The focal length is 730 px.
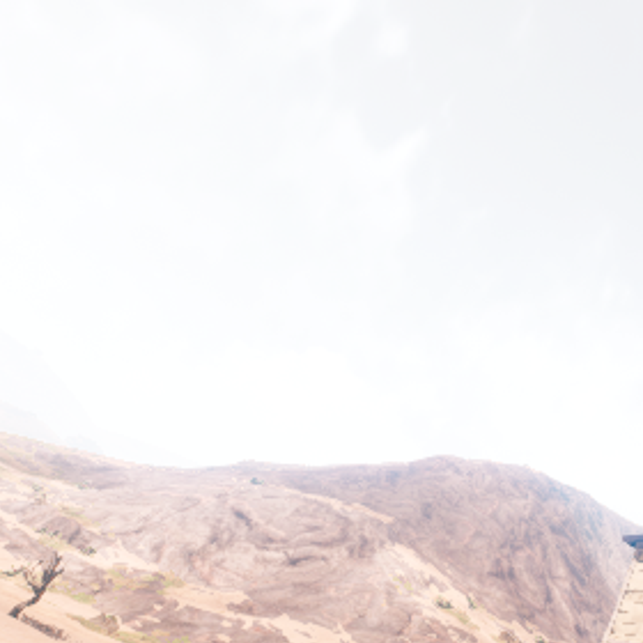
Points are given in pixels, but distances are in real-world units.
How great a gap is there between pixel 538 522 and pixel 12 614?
42.9 m

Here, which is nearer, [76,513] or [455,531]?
[76,513]

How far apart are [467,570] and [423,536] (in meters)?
4.01

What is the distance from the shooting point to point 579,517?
203ft

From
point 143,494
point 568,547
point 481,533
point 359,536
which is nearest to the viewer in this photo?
point 359,536

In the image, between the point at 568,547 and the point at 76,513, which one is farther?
the point at 568,547

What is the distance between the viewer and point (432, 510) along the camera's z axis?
50410 mm

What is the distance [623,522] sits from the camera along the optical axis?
67.4 metres

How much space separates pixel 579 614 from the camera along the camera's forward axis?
47.3 m

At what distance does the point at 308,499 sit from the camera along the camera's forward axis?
43.0 meters

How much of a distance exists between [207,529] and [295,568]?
19.1ft

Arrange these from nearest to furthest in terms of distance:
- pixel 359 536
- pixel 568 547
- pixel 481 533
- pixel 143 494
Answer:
pixel 359 536, pixel 143 494, pixel 481 533, pixel 568 547

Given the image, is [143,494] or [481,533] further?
[481,533]

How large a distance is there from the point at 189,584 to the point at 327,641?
7882 mm

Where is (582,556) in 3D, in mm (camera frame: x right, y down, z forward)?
(20820, 19145, 54024)

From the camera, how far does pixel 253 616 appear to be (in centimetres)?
3076

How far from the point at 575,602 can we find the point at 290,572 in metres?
24.0

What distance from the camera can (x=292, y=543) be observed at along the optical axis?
128 feet

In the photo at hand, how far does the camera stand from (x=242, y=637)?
88.9ft

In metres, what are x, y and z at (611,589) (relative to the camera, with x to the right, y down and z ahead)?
(24.83, 23.22, 57.00)

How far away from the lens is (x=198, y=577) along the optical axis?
122ft

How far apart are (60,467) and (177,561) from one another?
23380 mm

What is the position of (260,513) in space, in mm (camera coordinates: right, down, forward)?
(-3323, 11285, 41144)
